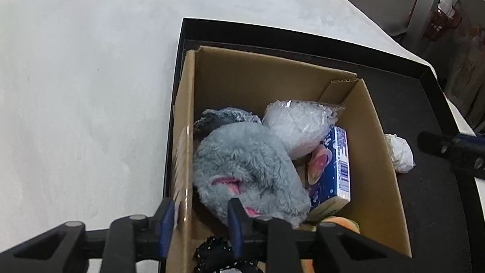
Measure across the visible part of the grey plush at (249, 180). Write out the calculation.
True span: about 6.6 cm
Endpoints: (204, 204), (290, 160)
Apparent span = sqrt((290 - 204)^2 + (204 - 160)^2) = 97 px
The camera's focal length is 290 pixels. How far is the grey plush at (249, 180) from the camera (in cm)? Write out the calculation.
Depth = focal length * true span / apparent span = 290 * 6.6 / 97 = 19.7 cm
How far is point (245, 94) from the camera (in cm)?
24.3
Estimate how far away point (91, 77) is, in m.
0.326
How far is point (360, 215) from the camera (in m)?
0.207
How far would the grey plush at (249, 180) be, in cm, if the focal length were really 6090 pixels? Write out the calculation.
Depth = focal length * true span / apparent span = 6090 * 6.6 / 97 = 414.4 cm
